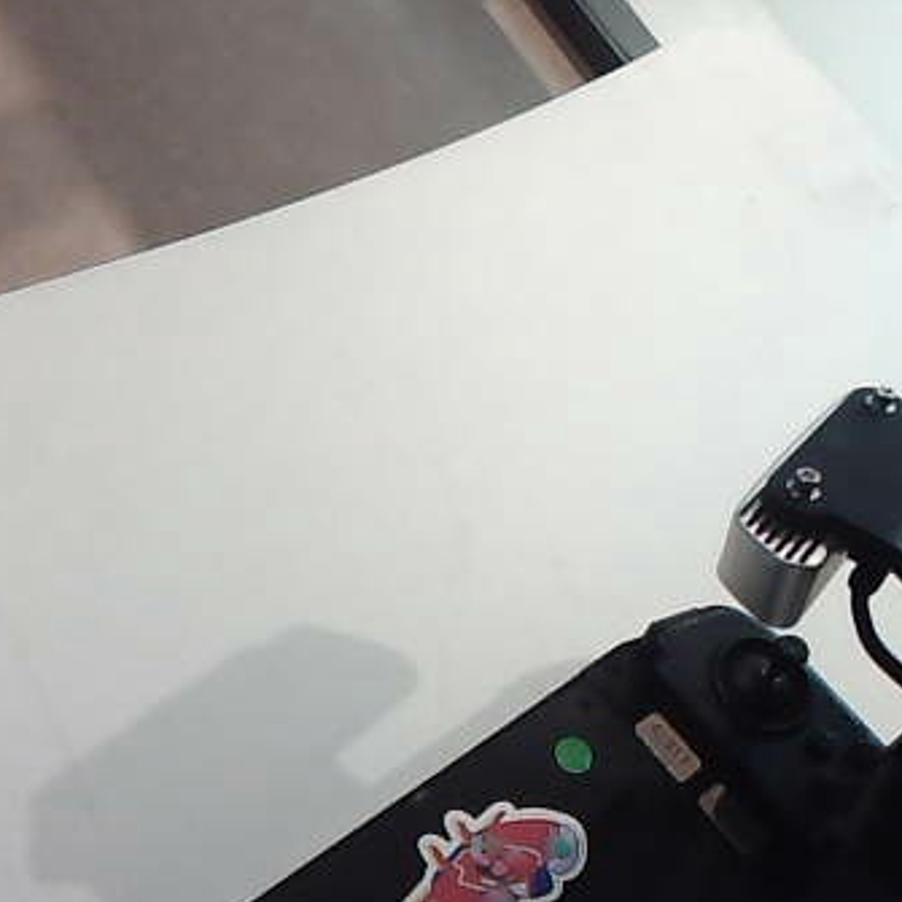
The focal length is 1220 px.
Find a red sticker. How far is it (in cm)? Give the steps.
Position in the image: (499, 865)
Edges: (420, 854), (557, 894)
Size in pixels = sqrt((557 - 420)**2 + (894 - 854)**2) = 143 px
True size ~ 3.5 cm
Distance from the camera = focal length * true size / size in pixels = 1220 * 3.5 / 143 = 29.9 cm
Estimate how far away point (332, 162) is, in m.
1.58
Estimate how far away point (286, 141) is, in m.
1.56
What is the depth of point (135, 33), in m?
1.55
